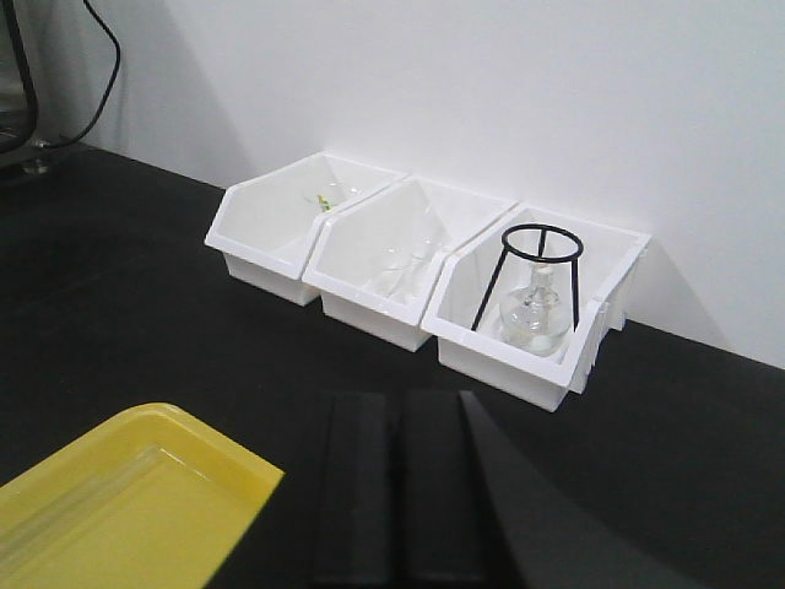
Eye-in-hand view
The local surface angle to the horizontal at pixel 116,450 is 64 degrees.
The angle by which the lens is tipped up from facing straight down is 58 degrees.
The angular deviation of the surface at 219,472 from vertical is 16 degrees.
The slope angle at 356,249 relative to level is 84 degrees.
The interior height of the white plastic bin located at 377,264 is 10.1 cm.
